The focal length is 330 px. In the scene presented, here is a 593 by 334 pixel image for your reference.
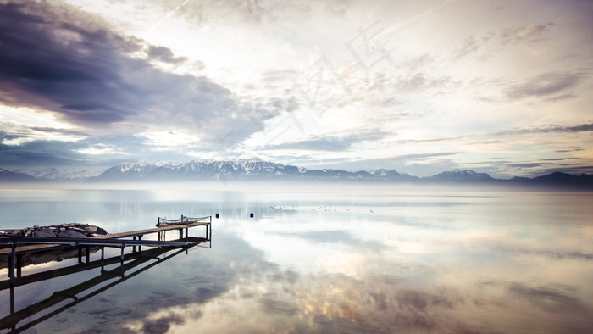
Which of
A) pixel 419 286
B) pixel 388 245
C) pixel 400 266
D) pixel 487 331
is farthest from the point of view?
pixel 388 245

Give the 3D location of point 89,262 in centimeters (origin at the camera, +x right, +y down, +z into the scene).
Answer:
(-1681, 773, 2709)

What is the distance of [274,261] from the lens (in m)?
30.3

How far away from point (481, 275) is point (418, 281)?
581 centimetres

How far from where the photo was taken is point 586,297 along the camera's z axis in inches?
794

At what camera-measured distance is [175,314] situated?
16625 millimetres

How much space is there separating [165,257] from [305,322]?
1958 cm

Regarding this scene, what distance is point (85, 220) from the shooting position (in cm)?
7056

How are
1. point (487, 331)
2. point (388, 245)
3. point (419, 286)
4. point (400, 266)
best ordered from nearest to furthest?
1. point (487, 331)
2. point (419, 286)
3. point (400, 266)
4. point (388, 245)

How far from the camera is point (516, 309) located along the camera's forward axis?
17.7m

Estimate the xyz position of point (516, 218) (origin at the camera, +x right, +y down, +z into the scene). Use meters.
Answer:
(50.74, 11.83, 77.06)

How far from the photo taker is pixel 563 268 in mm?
27906

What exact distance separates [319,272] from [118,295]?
13801 millimetres

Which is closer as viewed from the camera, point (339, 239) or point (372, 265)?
point (372, 265)

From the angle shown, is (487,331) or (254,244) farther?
(254,244)

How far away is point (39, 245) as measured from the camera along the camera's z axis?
80.0ft

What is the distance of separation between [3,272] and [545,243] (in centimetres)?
5419

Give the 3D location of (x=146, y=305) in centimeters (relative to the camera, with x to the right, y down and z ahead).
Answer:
(-802, 738, 1780)

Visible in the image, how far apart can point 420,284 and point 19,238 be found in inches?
968

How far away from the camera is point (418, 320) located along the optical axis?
641 inches

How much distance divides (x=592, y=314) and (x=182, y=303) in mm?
21459

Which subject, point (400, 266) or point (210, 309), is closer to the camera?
point (210, 309)

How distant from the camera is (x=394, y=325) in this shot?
615 inches
